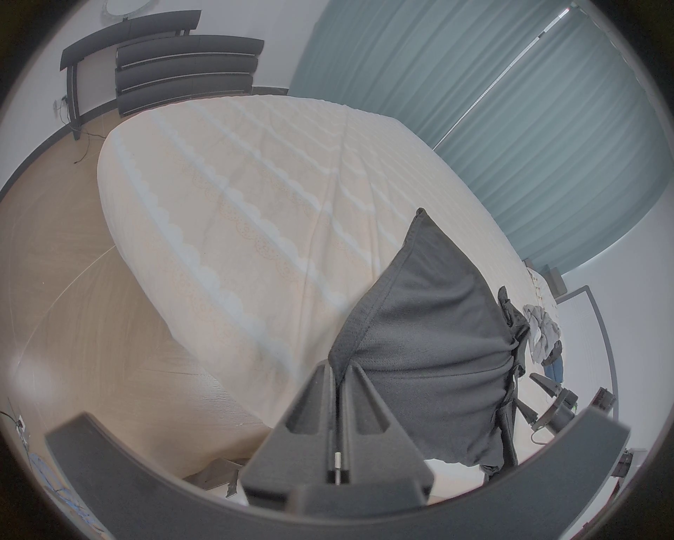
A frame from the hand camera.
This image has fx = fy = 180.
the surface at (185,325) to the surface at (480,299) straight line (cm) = 46.1
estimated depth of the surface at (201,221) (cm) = 14.6
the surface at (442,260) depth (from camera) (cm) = 29.5
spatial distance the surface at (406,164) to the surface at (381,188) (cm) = 26.4
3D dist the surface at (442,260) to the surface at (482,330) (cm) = 15.2
